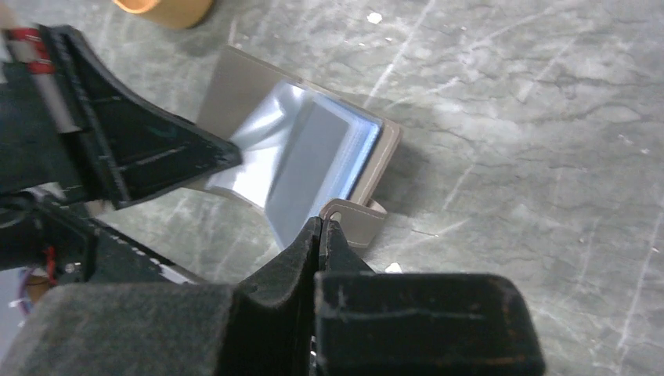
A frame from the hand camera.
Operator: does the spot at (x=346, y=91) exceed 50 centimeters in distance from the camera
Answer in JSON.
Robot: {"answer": false}
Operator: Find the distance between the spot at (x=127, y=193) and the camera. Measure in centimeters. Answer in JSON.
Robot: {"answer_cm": 19.4}
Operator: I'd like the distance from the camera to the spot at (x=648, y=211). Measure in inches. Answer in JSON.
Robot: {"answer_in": 6.2}
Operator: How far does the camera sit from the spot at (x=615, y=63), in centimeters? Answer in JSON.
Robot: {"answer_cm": 16.2}
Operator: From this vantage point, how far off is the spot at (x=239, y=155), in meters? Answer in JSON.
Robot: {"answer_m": 0.240}
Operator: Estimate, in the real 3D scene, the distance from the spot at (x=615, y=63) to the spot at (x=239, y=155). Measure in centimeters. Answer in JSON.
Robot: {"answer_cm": 22.1}
